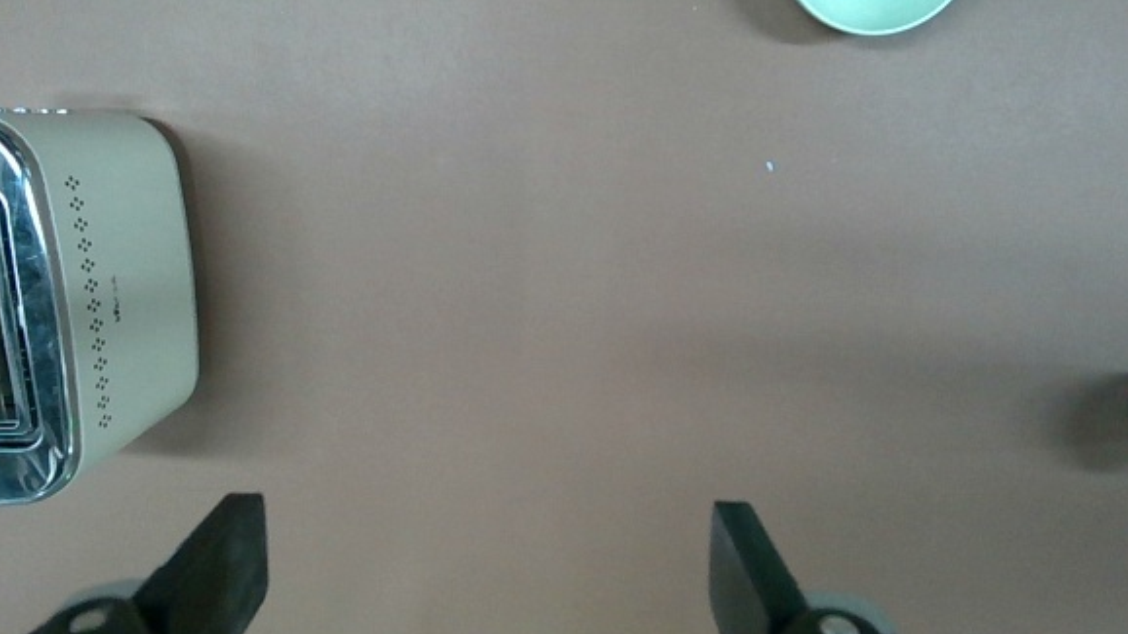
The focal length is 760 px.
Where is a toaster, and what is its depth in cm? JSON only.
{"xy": [51, 305], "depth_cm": 44.9}
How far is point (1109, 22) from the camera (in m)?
0.549
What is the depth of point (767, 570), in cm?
12.1
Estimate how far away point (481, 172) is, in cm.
59.6
